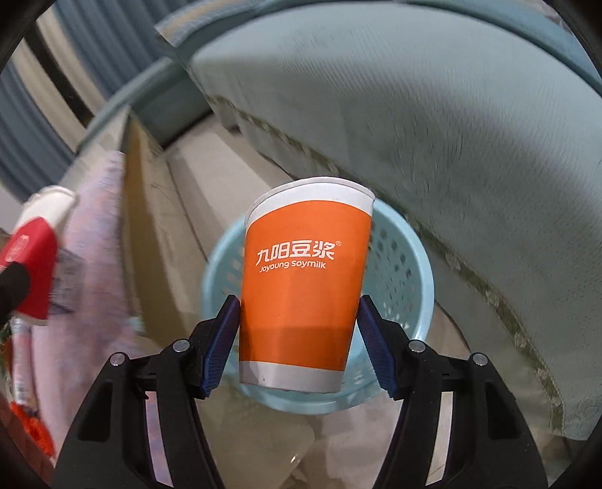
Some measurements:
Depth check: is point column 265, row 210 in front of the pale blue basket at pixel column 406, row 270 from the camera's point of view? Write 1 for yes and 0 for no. 1
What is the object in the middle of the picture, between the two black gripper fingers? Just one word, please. Cup
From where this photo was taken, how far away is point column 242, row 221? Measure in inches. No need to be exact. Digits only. 12
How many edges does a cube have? Twelve edges
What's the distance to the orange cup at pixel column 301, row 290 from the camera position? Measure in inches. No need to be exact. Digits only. 4
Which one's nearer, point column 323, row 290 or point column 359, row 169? point column 323, row 290
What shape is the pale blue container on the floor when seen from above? Round
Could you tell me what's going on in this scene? A black gripper is holding an orange and white Joyoung Soymilk cup above a pale blue basket on a tiled floor. A grey-teal sofa with a patterned trim fills the right side. On the left is a surface covered with pinkish cloth, with a red and white item on it.
